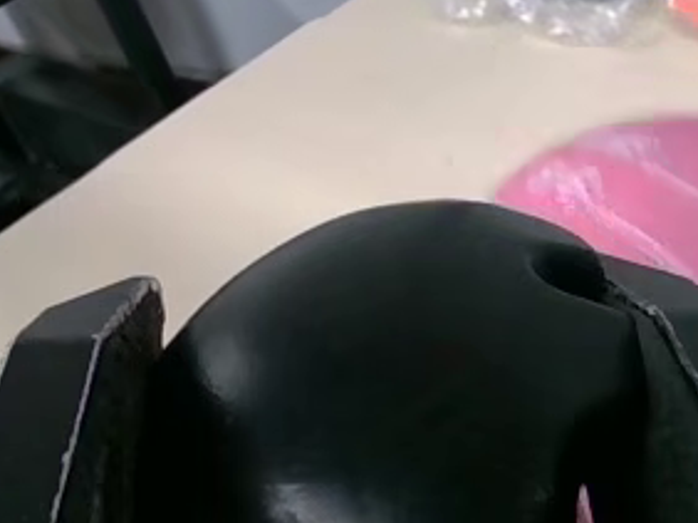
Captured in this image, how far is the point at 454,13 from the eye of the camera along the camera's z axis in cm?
81.4

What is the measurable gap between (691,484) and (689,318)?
0.55 inches

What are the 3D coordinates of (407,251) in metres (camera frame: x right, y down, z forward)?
(0.005, -0.001, 0.088)

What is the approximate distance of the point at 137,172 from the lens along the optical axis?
2.690 feet

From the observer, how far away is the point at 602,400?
0.078 m

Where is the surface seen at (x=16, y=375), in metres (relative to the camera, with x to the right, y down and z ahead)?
(-0.026, 0.009, 0.073)

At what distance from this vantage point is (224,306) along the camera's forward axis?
0.089 m

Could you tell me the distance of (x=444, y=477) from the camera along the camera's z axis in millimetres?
73

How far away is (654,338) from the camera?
80 millimetres

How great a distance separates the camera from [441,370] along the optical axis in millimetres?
77

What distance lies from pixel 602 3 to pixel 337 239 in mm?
666

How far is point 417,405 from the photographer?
0.076 metres

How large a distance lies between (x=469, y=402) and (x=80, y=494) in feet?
0.098

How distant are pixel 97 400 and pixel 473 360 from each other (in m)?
0.030

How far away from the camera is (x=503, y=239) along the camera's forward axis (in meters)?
0.091

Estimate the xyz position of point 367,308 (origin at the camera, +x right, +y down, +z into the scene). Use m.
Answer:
(0.002, 0.004, 0.082)

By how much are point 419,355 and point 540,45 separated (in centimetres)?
70.0
